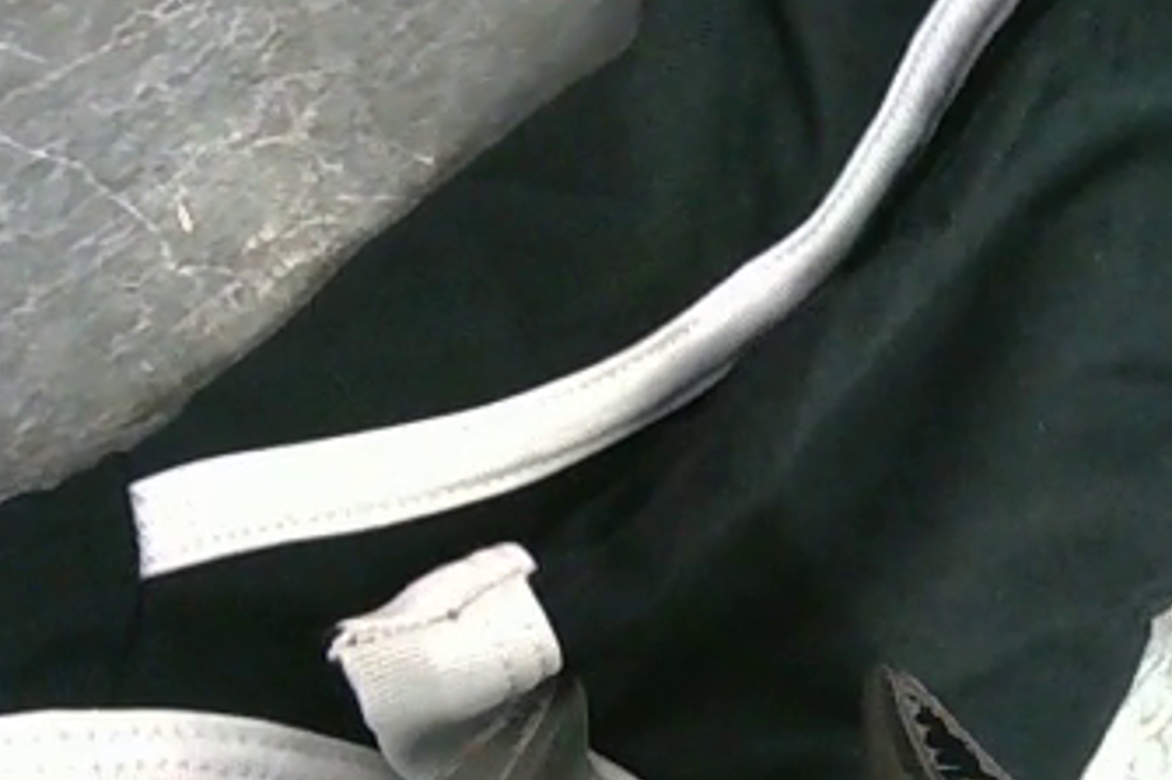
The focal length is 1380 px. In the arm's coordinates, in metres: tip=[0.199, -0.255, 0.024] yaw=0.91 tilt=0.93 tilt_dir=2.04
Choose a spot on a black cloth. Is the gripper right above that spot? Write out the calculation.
Black cloth: pixel (960, 473)
Spot straight below the gripper: (709, 708)
Offset right in the picture ≈ 0.030 m
Offset up in the picture ≈ 0.026 m
Picture right, in the arm's axes = (cos(yaw), sin(yaw)) = (cos(0.91), sin(0.91)) = (0.614, 0.790)
Picture up, in the arm's axes = (-sin(yaw), cos(yaw)) = (-0.790, 0.614)
Move = offset right × picture right + offset up × picture up = 0.030 × (0.614, 0.790) + 0.026 × (-0.790, 0.614) = (-0.002, 0.040) m
New position = tip + move = (0.199, -0.255) + (-0.002, 0.040) = (0.197, -0.215) m
Distance to move = √((-0.002)² + 0.040²) = 0.040 m
Lined up (within 0.02 m)? 0.040 ≥ 0.02, so no
